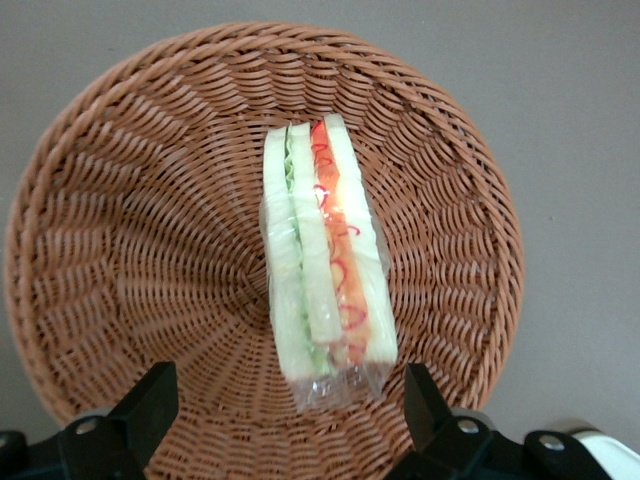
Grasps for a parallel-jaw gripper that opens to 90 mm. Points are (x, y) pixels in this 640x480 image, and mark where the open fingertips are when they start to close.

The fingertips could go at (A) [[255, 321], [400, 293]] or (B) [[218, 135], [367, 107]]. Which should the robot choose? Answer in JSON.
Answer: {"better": "A", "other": "slips"}

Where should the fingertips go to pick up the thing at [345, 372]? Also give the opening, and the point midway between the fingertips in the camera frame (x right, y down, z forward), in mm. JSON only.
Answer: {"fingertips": [[237, 293], [408, 258]], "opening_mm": 78, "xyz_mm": [0, 14, 174]}

